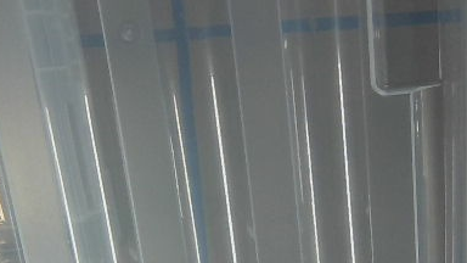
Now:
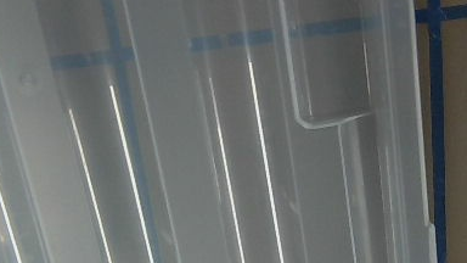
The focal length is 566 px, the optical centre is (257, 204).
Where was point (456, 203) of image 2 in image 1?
out of view
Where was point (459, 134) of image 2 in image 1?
out of view
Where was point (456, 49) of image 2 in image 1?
out of view
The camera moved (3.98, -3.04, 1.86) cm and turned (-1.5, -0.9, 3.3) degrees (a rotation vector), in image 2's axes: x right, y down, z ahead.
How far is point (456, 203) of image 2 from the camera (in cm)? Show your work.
Same point in image 1: out of view, so can't triangulate
Depth: about 47.2 cm
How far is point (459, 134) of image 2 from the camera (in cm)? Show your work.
Same point in image 1: out of view, so can't triangulate
Depth: about 45.5 cm
